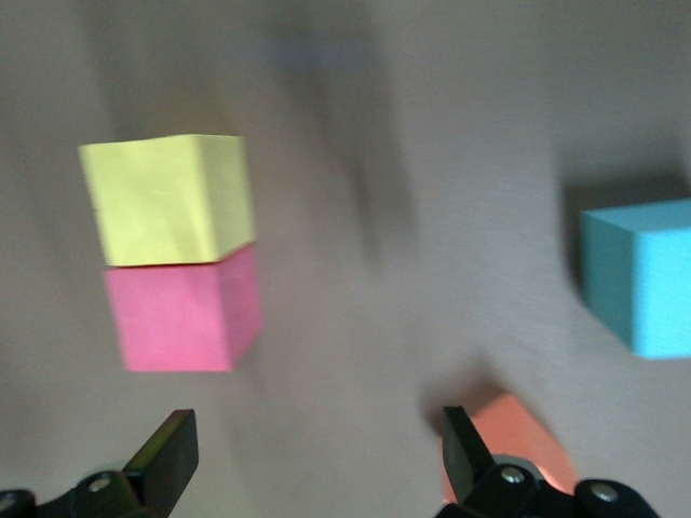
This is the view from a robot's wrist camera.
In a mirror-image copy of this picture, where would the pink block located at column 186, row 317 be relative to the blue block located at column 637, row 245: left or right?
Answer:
Right.
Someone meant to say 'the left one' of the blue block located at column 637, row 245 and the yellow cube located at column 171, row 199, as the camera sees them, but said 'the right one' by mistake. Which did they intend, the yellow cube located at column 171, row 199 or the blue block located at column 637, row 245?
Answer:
The yellow cube.
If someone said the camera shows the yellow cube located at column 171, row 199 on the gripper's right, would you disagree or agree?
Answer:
Disagree.
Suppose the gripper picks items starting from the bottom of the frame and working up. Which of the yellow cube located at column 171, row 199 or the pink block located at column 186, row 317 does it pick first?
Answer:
The pink block.
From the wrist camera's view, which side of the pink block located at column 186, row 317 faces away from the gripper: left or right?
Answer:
Left.
